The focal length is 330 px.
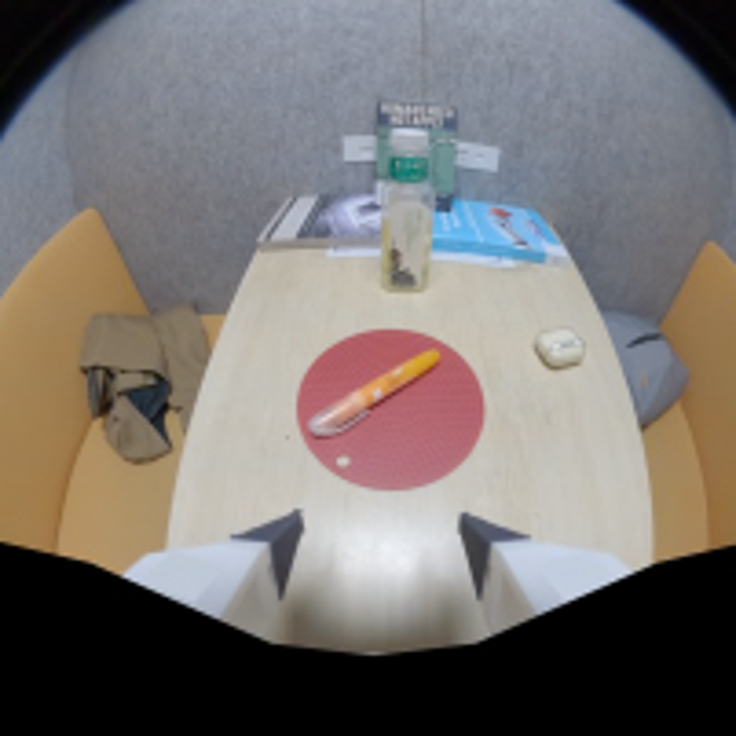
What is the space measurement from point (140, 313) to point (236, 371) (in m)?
0.764

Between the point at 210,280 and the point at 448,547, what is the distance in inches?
31.68

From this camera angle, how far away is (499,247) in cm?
44.0

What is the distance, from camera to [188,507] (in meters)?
0.226

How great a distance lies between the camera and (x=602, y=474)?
0.749 ft

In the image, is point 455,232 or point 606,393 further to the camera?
point 455,232

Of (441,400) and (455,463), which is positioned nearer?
(455,463)

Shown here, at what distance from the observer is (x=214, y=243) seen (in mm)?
659

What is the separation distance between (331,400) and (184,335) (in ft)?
1.896

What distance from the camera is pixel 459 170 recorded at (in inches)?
19.86

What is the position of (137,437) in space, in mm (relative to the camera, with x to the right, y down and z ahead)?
(-482, 145, 527)

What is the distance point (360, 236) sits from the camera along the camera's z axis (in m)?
0.459

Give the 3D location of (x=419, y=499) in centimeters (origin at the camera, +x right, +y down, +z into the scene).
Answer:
(4.0, 10.3, 23.3)

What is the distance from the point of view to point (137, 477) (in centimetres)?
50.3

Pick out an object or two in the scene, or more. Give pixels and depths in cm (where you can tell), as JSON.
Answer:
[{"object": "small white case", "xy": [558, 346], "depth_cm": 30.2}, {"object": "round red mat", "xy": [422, 441], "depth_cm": 26.4}, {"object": "pale wooden table", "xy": [551, 470], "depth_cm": 23.9}, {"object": "clear bottle", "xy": [404, 239]}, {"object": "grey cushion", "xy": [653, 368]}, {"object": "tan bag", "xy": [137, 375], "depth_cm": 57.0}]

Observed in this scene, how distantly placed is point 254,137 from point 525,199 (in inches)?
21.65

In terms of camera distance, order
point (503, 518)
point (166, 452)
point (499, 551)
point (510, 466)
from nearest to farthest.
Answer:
point (499, 551) < point (503, 518) < point (510, 466) < point (166, 452)

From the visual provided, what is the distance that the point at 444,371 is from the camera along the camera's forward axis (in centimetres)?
30.9
